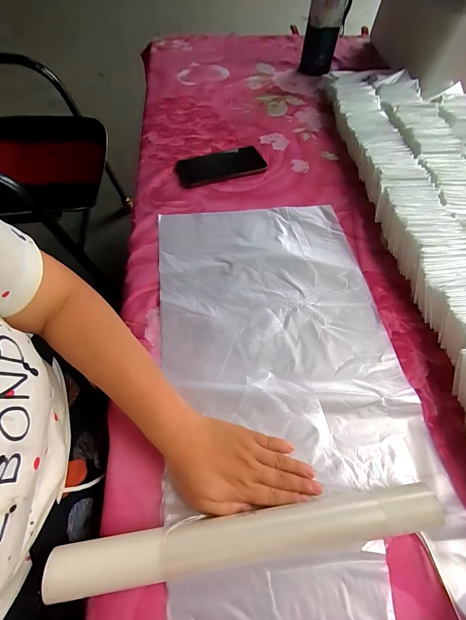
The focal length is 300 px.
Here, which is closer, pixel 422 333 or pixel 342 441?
pixel 342 441

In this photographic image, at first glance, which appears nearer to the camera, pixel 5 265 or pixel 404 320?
pixel 5 265

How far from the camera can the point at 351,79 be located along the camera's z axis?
64.8cm

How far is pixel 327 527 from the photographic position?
279 millimetres

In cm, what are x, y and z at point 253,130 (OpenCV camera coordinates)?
(4.2, -36.4, 60.3)

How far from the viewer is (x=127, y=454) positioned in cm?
33.2

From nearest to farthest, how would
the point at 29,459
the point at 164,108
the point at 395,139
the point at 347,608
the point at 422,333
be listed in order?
the point at 29,459 → the point at 347,608 → the point at 422,333 → the point at 395,139 → the point at 164,108

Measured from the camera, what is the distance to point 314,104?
2.176 ft

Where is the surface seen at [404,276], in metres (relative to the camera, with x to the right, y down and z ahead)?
(0.262, -0.052, 0.457)

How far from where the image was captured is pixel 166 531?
0.27 metres

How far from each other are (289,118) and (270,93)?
0.08 metres

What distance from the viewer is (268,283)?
1.462 ft

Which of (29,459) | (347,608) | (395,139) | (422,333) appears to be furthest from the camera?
(395,139)

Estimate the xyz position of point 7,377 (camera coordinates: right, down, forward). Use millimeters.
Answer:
(-160, 48, 211)

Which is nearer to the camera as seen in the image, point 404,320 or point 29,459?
point 29,459

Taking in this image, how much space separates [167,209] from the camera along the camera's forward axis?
0.51 metres

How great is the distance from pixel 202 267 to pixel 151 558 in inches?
13.60

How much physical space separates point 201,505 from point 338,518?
0.428 feet

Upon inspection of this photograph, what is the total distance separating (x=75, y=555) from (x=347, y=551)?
0.25 m

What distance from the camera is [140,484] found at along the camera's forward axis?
316mm

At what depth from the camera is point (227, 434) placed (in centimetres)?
32.0

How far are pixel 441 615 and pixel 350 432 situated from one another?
0.16 meters

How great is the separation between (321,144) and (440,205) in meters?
0.27
